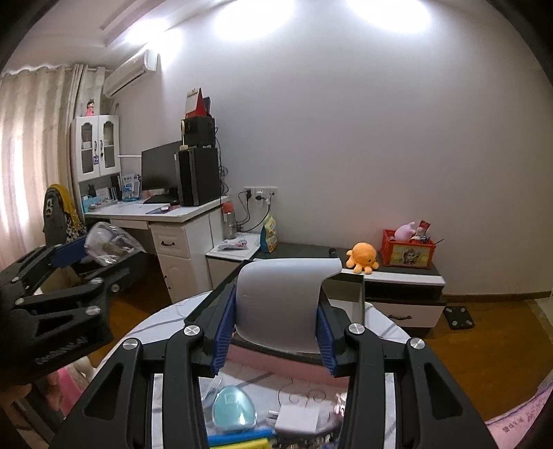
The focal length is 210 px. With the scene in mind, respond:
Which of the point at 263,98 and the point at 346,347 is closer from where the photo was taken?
the point at 346,347

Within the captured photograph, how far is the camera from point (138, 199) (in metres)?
1.804

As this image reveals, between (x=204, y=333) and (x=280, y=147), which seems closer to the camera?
(x=204, y=333)

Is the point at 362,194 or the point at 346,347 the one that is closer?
the point at 346,347

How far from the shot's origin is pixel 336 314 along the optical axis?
85 millimetres

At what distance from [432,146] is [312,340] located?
1.475 metres

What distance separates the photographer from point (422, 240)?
1087mm

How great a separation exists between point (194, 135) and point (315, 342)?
137.2 centimetres

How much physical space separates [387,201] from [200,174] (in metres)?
1.196

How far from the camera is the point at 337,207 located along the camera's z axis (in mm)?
1327

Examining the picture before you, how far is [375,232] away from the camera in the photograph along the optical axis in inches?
51.11

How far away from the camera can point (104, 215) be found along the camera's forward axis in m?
1.347

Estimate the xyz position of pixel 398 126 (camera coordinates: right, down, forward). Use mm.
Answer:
(780, -682, 1019)

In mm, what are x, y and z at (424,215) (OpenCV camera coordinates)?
(1006, -148, 1144)

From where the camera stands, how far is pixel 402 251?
1.076m

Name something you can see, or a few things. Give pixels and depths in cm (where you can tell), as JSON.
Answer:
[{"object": "white desk", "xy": [162, 218], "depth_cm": 111.2}, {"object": "red toy crate", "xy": [408, 254], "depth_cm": 106.6}, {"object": "white glass-door cabinet", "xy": [94, 148]}, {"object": "black computer tower", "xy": [198, 176], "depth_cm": 123.6}, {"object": "small doll", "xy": [90, 107]}, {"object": "dark monitor", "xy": [159, 169], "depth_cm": 147.4}]

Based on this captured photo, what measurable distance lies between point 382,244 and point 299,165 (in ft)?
2.452

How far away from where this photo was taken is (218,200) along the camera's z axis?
1406mm
